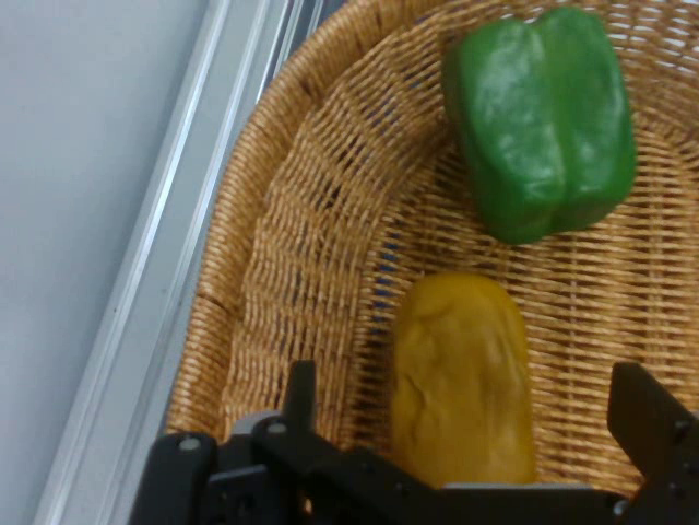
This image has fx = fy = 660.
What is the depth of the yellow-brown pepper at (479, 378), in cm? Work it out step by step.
Real span ≈ 4.6 cm
Edge pixels: (393, 382), (530, 377)
Apparent span = √((530 − 393)² + (382 − 377)²) = 137 px
Distance = focal length × real span / apparent span = 660 × 4.6 / 137 = 22.2 cm
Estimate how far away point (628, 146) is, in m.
0.23
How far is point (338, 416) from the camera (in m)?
0.27
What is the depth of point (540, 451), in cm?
25.9
